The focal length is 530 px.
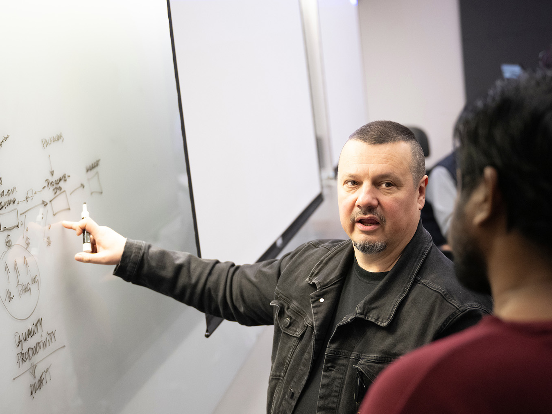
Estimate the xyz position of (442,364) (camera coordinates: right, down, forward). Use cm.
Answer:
(16, 15, 51)

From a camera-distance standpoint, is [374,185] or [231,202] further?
[231,202]

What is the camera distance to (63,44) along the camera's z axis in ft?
3.98

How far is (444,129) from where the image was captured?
5888 millimetres

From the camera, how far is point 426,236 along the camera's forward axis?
1.25 m

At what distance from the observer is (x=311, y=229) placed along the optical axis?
3.41 meters

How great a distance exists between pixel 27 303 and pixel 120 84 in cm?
64

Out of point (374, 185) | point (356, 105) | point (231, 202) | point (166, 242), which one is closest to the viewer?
point (374, 185)

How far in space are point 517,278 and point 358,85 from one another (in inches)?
178

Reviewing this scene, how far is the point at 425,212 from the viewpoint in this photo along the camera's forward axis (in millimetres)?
2820

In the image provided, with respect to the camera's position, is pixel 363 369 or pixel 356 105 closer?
pixel 363 369

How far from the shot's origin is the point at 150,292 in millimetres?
1541

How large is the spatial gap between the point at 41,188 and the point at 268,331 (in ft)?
5.46

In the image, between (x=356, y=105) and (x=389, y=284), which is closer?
(x=389, y=284)

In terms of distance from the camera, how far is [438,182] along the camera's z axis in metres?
2.73

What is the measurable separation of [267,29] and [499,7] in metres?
3.95

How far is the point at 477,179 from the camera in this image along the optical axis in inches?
23.3

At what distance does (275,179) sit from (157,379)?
1.17 meters

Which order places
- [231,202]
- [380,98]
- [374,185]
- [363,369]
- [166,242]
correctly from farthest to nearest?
[380,98]
[231,202]
[166,242]
[374,185]
[363,369]

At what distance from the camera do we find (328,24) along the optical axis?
372 cm

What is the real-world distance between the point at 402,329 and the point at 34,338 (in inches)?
30.2

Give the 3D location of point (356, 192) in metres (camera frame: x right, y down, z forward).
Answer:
(0.20, -0.04, 1.31)

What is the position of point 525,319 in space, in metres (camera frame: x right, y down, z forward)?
(0.25, 0.11, 0.54)
